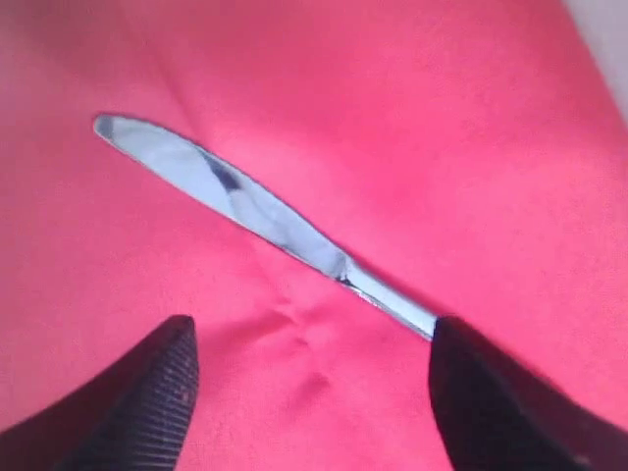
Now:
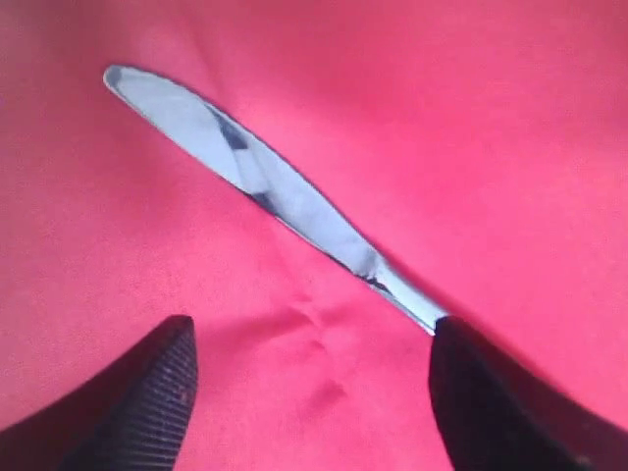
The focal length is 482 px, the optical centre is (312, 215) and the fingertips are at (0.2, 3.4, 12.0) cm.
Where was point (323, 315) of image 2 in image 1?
[303, 315]
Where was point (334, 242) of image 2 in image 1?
[306, 249]
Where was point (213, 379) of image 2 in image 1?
[208, 379]
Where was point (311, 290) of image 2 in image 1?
[290, 293]
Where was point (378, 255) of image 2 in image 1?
[347, 257]
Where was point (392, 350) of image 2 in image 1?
[368, 341]
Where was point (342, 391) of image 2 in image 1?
[327, 381]
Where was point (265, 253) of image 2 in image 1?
[245, 264]
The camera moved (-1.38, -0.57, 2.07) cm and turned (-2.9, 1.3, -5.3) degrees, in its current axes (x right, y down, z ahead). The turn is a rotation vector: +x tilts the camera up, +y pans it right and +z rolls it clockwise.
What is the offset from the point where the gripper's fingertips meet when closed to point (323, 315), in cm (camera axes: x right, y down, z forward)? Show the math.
In image 1: (303, 315)
Lens distortion: small
Corrected for the turn = (303, 315) rotated by (2.9, -1.3, 5.3) degrees = (284, 288)
Shift in x = 284 - 323 = -39 px
Pixels from centre = 284 - 312 = -28 px
Depth = (focal length * move right - pixels from centre * move ahead) / shift = (482 * (-1.38) - (-28) * 2.07) / (-39) = (-665.16 - (-57.96)) / (-39) = -607.2 / (-39) = 15.6 cm
Right of the camera = (x - centre x) * depth / focal length = (323 - 312) * 15.6 / 482 = 0.4 cm
Down from the camera = (y - centre y) * depth / focal length = (315 - 215) * 15.6 / 482 = 3.2 cm
From the fingertips = (right, down, depth) - fingertips = (0.4, 3.2, 15.6) - (0.2, 3.4, 12.0) = (0.2, -0.2, 3.6) cm
Would closing now pinch that exact spot? no
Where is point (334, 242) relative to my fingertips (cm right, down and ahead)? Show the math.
In image 1: (306, 249)
Lens distortion: small
Corrected for the turn = (306, 249) rotated by (2.9, -1.3, 5.3) degrees = (293, 223)
Shift in x = 293 - 334 = -41 px
Pixels from centre = 293 - 312 = -19 px
Depth = (focal length * move right - pixels from centre * move ahead) / shift = (482 * (-1.38) - (-19) * 2.07) / (-41) = (-665.16 - (-39.33)) / (-41) = -625.83 / (-41) = 15.3 cm
Right of the camera = (x - centre x) * depth / focal length = (334 - 312) * 15.3 / 482 = 0.7 cm
Down from the camera = (y - centre y) * depth / focal length = (242 - 215) * 15.3 / 482 = 0.9 cm
From the fingertips = (right, down, depth) - fingertips = (0.7, 0.9, 15.3) - (0.2, 3.4, 12.0) = (0.5, -2.5, 3.3) cm
Would closing now pinch that exact spot? no
